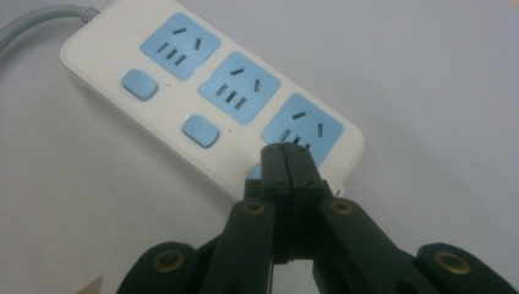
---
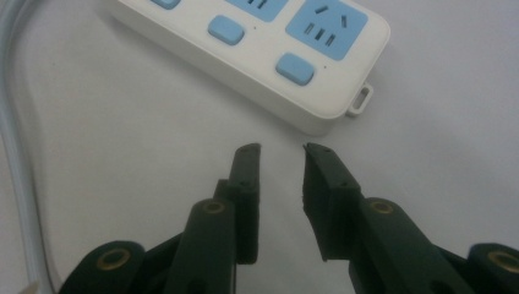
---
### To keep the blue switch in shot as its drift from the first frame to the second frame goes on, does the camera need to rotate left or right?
right

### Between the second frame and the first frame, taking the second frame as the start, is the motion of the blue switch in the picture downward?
yes

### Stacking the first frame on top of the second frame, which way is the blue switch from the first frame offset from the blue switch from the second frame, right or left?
left

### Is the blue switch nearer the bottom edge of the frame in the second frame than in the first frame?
no

